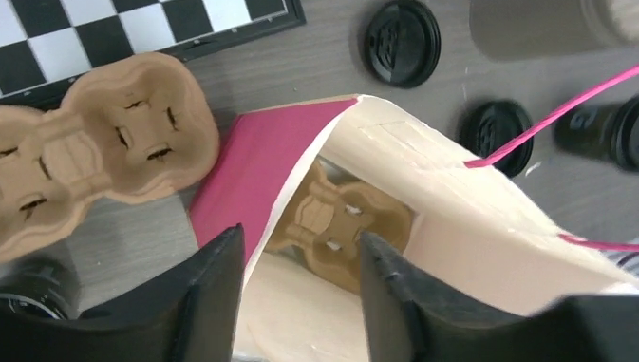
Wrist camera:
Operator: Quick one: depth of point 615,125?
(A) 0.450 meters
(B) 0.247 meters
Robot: A
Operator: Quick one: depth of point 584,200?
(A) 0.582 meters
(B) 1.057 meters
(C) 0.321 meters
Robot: A
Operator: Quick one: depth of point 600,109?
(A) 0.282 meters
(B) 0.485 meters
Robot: B
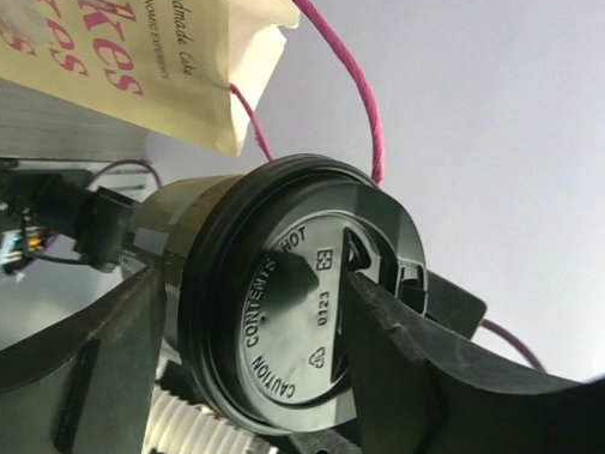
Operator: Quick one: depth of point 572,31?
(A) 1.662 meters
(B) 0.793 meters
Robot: B
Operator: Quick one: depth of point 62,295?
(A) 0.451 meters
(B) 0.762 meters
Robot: B
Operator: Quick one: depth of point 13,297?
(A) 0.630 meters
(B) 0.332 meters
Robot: A
